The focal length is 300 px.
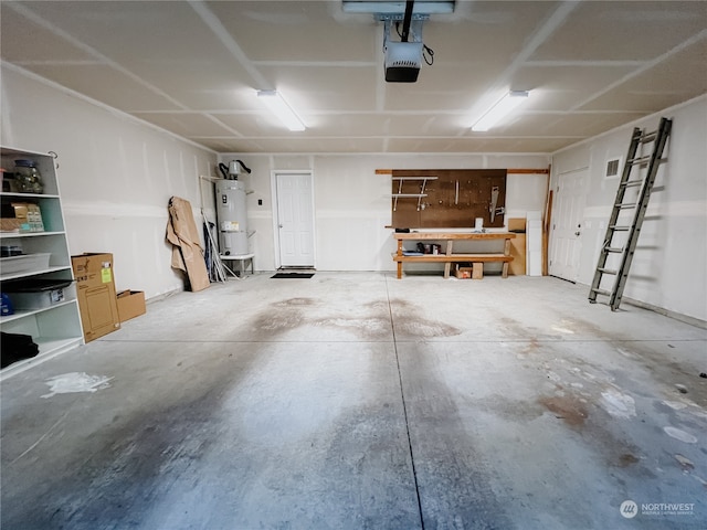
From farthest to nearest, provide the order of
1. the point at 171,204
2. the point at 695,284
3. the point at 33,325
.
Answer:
the point at 171,204
the point at 695,284
the point at 33,325

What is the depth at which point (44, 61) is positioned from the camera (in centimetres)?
243

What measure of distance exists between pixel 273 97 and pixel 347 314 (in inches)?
101

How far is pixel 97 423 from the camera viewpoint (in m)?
1.76

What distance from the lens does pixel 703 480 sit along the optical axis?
135cm

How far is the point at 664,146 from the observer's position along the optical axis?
359 cm

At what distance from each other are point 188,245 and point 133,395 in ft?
10.6

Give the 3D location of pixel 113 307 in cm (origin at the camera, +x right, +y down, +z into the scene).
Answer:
(-258, 46, 320)

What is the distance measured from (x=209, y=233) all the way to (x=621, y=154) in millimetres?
6724

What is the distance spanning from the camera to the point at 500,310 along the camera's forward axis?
3.80 meters

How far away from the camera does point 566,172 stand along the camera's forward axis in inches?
219

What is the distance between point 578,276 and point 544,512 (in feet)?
16.8

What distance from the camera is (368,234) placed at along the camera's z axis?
6.39 metres

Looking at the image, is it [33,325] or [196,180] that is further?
[196,180]

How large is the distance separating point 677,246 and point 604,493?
3.62 m

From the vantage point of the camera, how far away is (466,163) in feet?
20.0

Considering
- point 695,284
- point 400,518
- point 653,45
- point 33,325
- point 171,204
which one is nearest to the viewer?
point 400,518

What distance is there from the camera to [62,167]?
296 cm

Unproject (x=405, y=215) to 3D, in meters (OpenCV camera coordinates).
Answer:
(1.11, -1.04, 6.27)

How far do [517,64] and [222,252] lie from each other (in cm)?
532

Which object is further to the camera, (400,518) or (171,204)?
(171,204)

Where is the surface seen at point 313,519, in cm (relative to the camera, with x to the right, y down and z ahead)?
(-16, 103, 120)

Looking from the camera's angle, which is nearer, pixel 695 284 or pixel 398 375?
pixel 398 375
